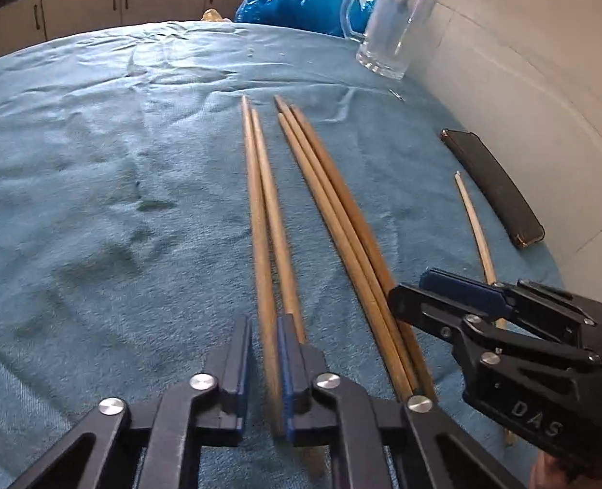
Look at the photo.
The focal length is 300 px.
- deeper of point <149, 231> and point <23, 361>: point <149, 231>
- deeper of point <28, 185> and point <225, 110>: point <225, 110>
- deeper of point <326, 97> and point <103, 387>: point <326, 97>
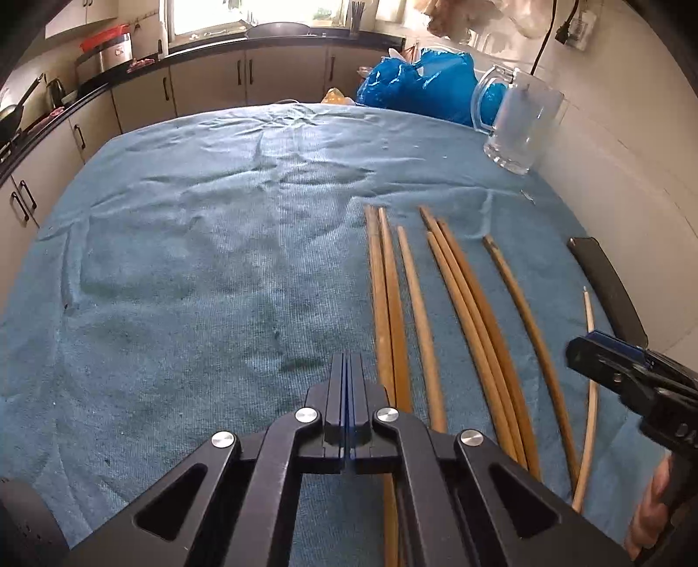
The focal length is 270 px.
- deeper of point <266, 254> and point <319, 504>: point <266, 254>
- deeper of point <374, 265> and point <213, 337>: point <374, 265>
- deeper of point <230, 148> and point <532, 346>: point <230, 148>
